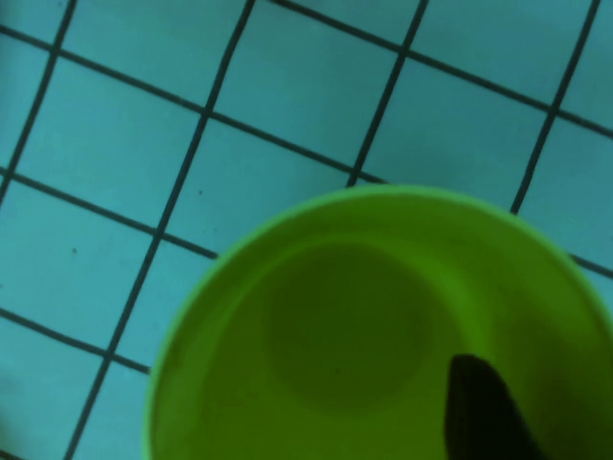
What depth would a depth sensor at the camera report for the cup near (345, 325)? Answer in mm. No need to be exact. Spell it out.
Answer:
One hundred eighty-one millimetres.
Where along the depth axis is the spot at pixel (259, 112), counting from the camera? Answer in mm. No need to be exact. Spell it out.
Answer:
One hundred eighty-four millimetres.
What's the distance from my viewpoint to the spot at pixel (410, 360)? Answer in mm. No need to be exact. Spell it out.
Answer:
One hundred eighty-one millimetres.
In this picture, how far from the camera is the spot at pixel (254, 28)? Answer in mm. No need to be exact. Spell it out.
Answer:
One hundred eighty-four millimetres.
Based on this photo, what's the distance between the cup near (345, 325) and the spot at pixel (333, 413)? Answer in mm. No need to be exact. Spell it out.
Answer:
Twenty-seven millimetres.
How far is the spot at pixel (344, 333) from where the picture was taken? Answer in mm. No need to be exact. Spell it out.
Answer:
One hundred eighty-one millimetres.
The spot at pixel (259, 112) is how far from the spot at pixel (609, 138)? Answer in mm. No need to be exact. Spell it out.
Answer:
One hundred thirteen millimetres.
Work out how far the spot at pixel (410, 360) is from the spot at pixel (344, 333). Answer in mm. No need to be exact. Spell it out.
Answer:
Twenty-two millimetres.
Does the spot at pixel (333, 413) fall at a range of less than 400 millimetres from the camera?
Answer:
Yes.
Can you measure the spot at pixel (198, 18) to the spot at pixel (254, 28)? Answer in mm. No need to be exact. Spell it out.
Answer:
Eighteen millimetres.
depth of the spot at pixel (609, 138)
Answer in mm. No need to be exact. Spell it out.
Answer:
One hundred eighty-eight millimetres.
